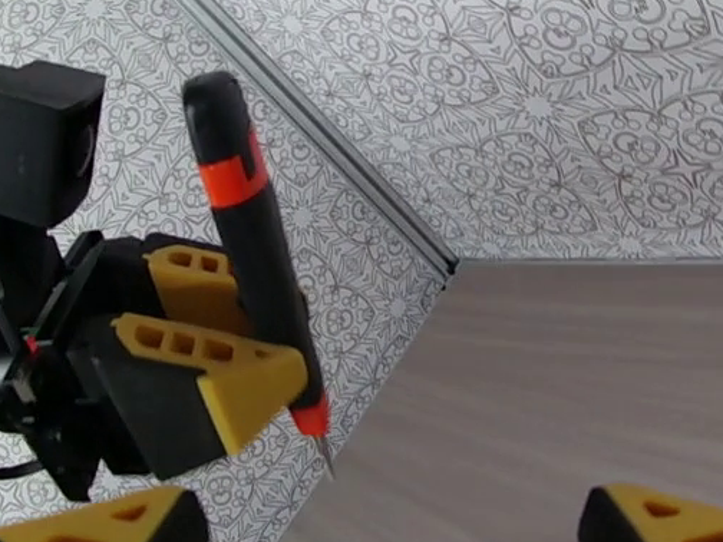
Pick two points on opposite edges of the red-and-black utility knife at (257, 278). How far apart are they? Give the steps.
Physical size ≈ 1.7 cm
Edge pixels: (238, 284), (292, 268)
Apparent size = sqrt((292 - 238)^2 + (284 - 268)^2) = 56 px
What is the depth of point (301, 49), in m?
0.744
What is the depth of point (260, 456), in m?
0.787
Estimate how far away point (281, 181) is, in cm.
82.8
